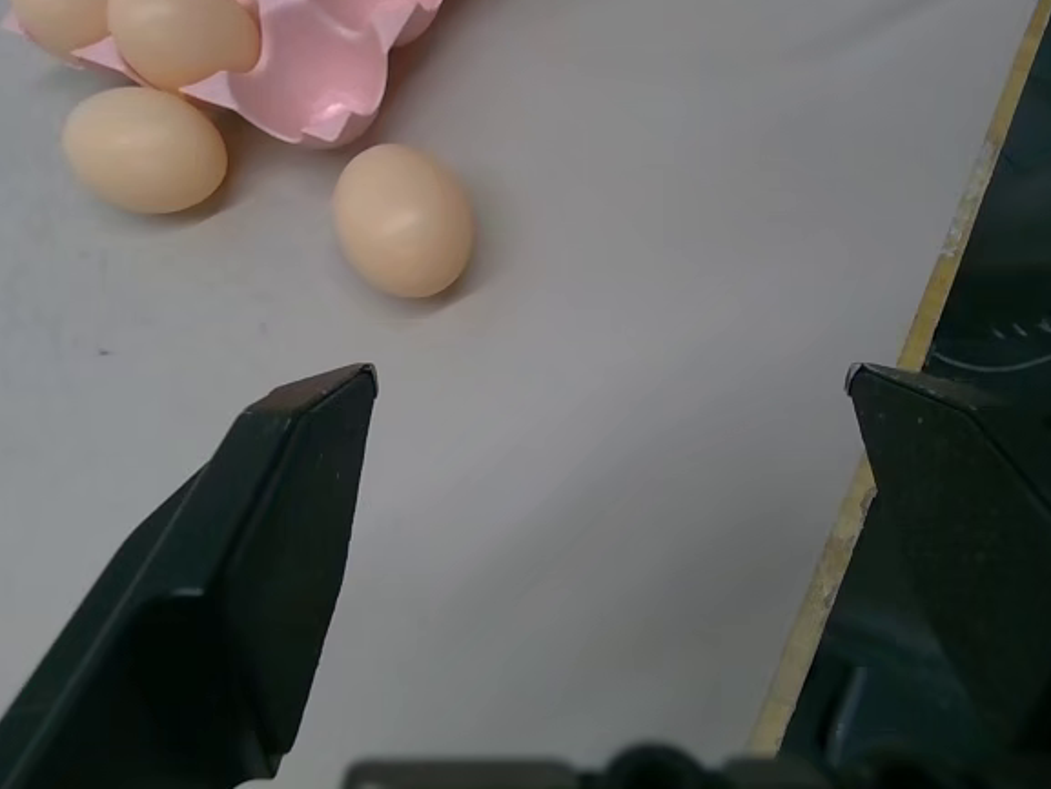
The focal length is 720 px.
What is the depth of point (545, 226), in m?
0.23
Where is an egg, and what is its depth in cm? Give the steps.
Location: (403, 206)
Endpoints: (347, 165), (458, 276)
Apparent size = sqrt((458 - 347)^2 + (276 - 165)^2) = 157 px
True size ≈ 4.4 cm
Distance = focal length * true size / apparent size = 720 * 4.4 / 157 = 20.2 cm
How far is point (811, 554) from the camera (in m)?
0.18
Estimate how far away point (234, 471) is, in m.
0.07
